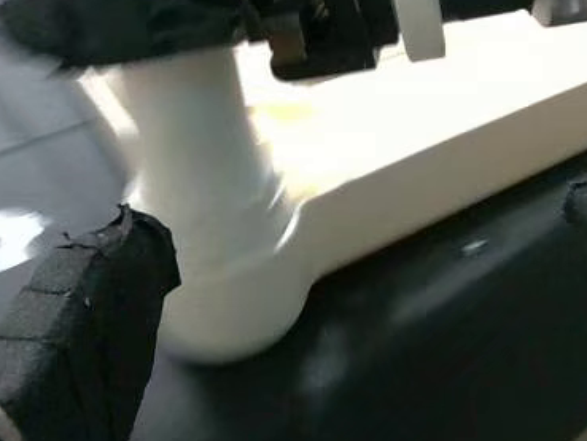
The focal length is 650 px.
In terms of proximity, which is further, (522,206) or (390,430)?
(522,206)

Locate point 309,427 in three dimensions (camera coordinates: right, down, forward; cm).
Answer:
(0.6, 6.5, 21.5)

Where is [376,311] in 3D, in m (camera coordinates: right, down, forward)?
(0.031, 0.033, 0.242)

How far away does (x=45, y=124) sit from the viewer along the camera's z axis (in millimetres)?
437

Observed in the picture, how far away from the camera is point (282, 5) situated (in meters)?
0.145

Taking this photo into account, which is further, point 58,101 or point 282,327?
point 58,101

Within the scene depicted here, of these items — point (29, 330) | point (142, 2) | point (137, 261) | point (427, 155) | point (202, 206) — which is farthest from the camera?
point (427, 155)

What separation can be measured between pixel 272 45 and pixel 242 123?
0.047 meters

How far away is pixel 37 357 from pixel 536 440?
25.3 centimetres

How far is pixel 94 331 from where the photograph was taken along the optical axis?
0.256 ft

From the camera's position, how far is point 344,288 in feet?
0.830

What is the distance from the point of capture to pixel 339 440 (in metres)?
0.219

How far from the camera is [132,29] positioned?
155 mm

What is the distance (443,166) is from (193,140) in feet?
0.356

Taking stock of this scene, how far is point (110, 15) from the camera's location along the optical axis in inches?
6.05

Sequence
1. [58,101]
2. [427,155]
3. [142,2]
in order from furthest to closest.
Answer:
1. [58,101]
2. [427,155]
3. [142,2]

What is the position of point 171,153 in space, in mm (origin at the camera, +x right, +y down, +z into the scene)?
(-36, -20, 195)

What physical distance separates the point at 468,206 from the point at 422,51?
0.459ft

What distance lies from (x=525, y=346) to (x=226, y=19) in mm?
177

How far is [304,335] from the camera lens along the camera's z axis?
23.8 centimetres

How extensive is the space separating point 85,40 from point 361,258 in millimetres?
144

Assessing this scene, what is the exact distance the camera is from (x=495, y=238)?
264mm

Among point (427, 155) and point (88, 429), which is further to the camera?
point (427, 155)
